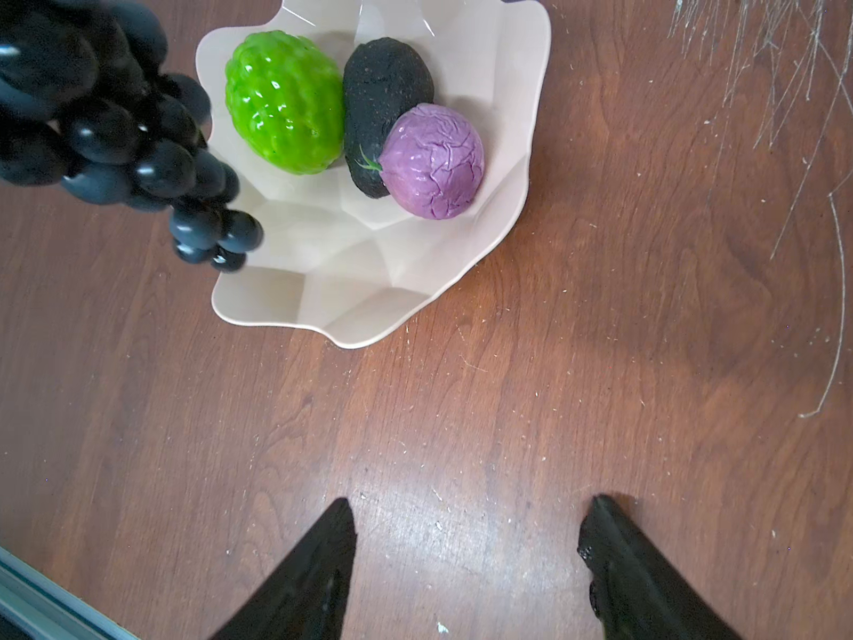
Which horizontal direction in the frame should the gripper slide to get away from the purple round fruit at (433, 154)?
Answer: Right.
When the bumpy green fruit at (284, 83) is moved to the purple round fruit at (433, 154), does it go right or left in the photo?
Answer: Right.
Which direction in the image, down or up, should the bumpy green fruit at (284, 83) be moved toward the fruit bowl at (351, 263)?
Answer: Down.
If the dark avocado moves right, does it get farther from the gripper?
Answer: No.
Is the fruit bowl at (351, 263) left of the robot's gripper in this frame?
Answer: Yes.
quick one: in the image, would the fruit bowl at (351, 263) go down or up to get to the dark avocado?
Answer: Up.
